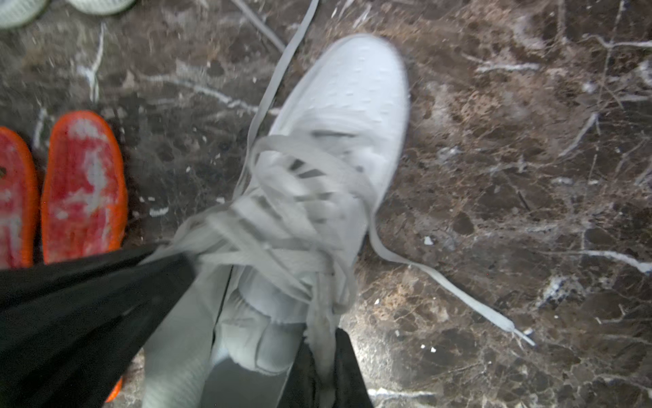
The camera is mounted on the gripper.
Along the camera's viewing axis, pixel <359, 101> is 135 mm out.
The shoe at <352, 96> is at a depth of 136 mm.
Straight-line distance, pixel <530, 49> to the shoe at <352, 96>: 171 mm.
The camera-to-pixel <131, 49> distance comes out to 216 mm.
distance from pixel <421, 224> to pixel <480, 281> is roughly 60 mm
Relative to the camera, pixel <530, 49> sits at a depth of 187 mm.
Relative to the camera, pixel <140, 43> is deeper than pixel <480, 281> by 36 mm.
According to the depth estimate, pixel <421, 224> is 186 mm from the camera.
